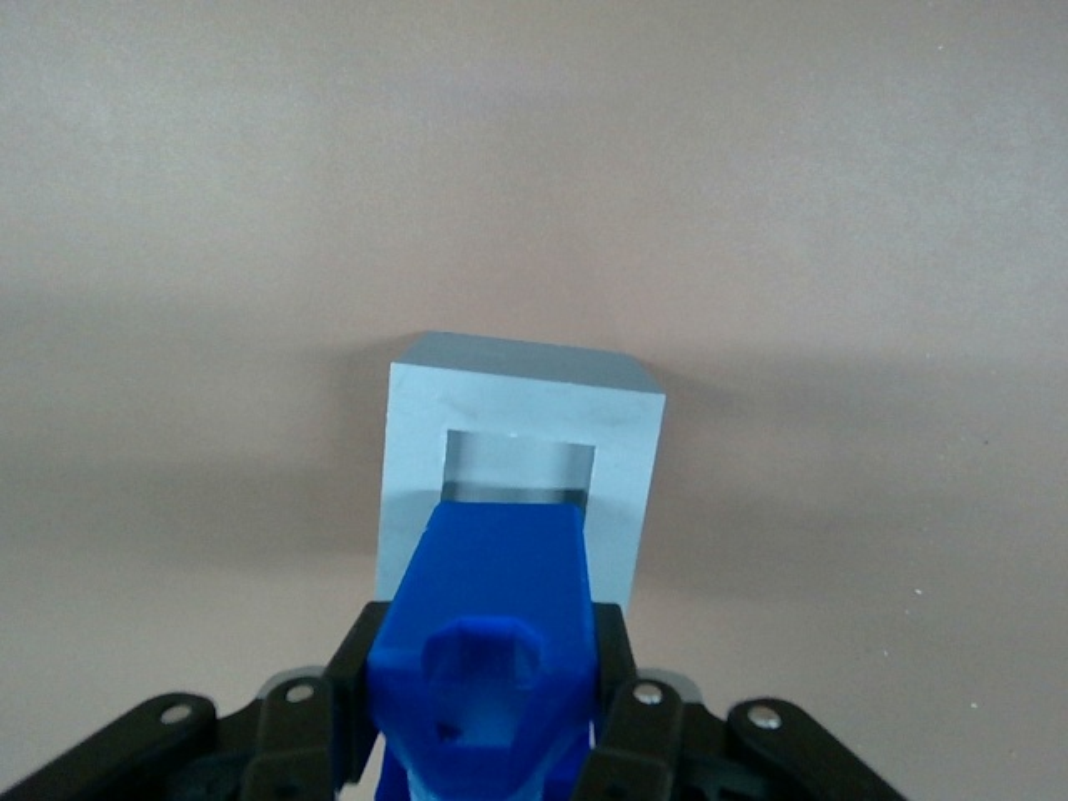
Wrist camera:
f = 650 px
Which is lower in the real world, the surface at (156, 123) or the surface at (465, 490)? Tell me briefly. The surface at (156, 123) is lower.
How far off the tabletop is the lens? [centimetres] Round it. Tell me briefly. It's 28 cm up.
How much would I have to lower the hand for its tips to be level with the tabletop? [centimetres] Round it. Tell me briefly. The drop is 14 cm.
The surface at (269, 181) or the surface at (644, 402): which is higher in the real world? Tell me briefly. The surface at (644, 402) is higher.
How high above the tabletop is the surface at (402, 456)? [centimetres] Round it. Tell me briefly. It's 8 cm up.
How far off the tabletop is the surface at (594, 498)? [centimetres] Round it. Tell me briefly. Its height is 8 cm.
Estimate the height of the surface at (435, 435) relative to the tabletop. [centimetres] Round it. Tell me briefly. It's 8 cm up.
